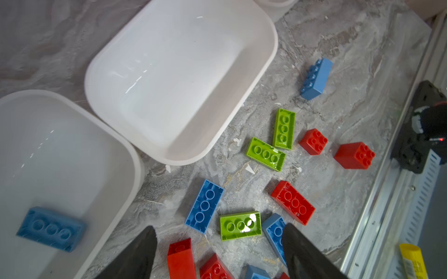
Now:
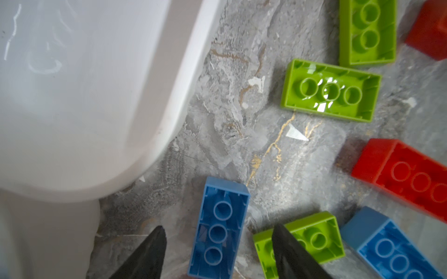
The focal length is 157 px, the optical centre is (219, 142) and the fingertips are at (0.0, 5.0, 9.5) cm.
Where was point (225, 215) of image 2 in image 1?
[210, 197]
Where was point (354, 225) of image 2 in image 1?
[268, 220]
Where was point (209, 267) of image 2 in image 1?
[196, 223]
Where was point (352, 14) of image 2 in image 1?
[278, 126]
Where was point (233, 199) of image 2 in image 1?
[215, 190]
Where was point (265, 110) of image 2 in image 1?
[238, 154]
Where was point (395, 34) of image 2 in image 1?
[294, 139]
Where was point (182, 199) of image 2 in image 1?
[187, 187]
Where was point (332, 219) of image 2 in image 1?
[258, 214]
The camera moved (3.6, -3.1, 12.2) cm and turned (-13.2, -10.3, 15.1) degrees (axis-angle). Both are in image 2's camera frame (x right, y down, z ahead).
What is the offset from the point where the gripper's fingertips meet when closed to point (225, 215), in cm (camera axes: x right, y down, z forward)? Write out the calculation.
Match in image 1: (210, 197)
Lens distortion: small
Without the rotation = (210, 197) rotated by (13.2, 10.3, -15.1) degrees = (247, 156)
Disparity in y = 156 − 215 = -59 px
Pixels from centre = 156 − 142 = 14 px
Depth = (focal length × move down − pixels from centre × move ahead) ÷ disparity = (157 × (-3.1) − 14 × 12.2) ÷ (-59) = (-486.7 − 170.8) ÷ (-59) = -657.5 ÷ (-59) = 11.1 cm
Right of the camera ≈ 0.4 cm
Down from the camera ≈ 4.9 cm
From the fingertips = (right, down, depth) − fingertips = (0.4, 4.9, 11.1) − (0.0, 5.0, 9.5) = (0.4, -0.1, 1.6) cm
Is that point where the fingertips would close? no
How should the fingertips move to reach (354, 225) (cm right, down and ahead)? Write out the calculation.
Match in image 1: (268, 220)
Lens distortion: small, but non-square pixels can throw off triangulation
Estimated depth ≈ 12.1 cm
Right of the camera ≈ 10.5 cm
Down from the camera ≈ 6.0 cm
From the fingertips = (right, down, depth) − fingertips = (10.5, 6.0, 12.1) − (0.0, 5.0, 9.5) = (10.5, 1.0, 2.6) cm
Is that point where the fingertips would close? no
